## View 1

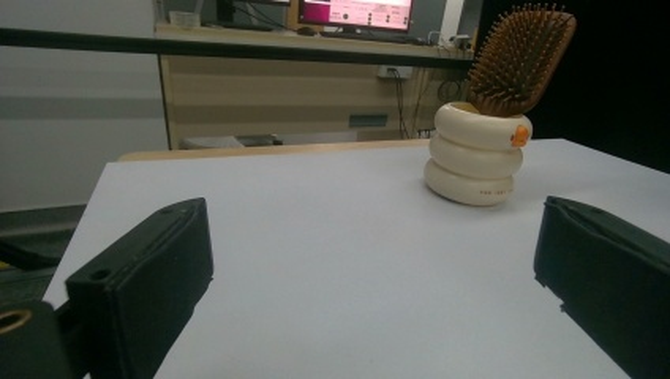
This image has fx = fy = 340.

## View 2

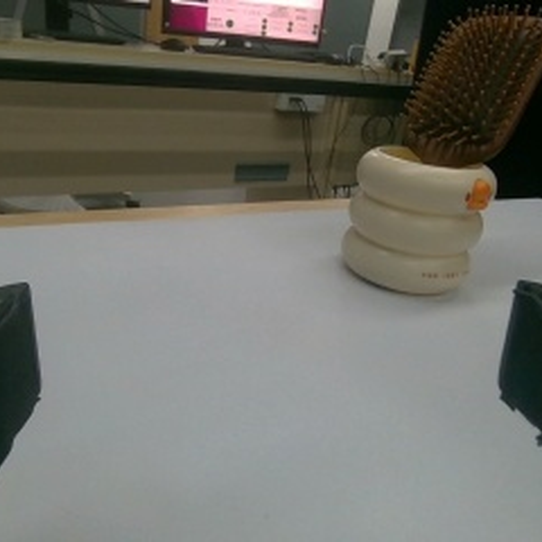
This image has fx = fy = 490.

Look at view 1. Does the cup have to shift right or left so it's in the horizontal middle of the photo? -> left
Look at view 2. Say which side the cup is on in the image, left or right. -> right
